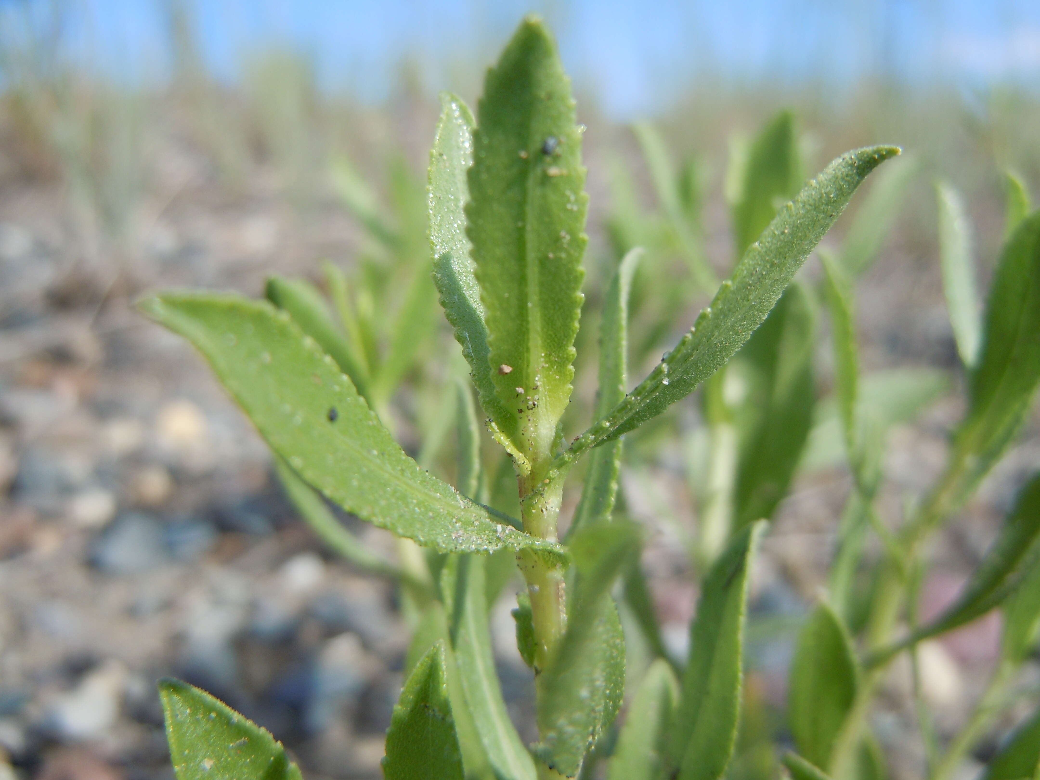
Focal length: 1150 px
how far the pebble located at (88,704) from pixel (104,618)
Options: 2.5 inches | 1.6 inches | 0.9 inches
Answer: 0.9 inches
Judge whether the narrow lance-shaped leaf located at (528,233) lies more than 1 inch away from the camera.
Options: Yes | No
Answer: Yes
How far is the pebble located at (88,704) from where the picture was taken?
Options: 6.1 inches | 3.8 inches | 2.3 inches | 1.4 inches
Answer: 6.1 inches
If I drew a straight line from the narrow lance-shaped leaf located at (528,233) to pixel (33,528), how long would it be?
Options: 6.1 inches | 2.8 inches | 4.1 inches
Answer: 6.1 inches
Need depth of pixel (33,528) from the camera.
Options: 1.6 inches | 7.9 inches | 3.6 inches
Answer: 7.9 inches
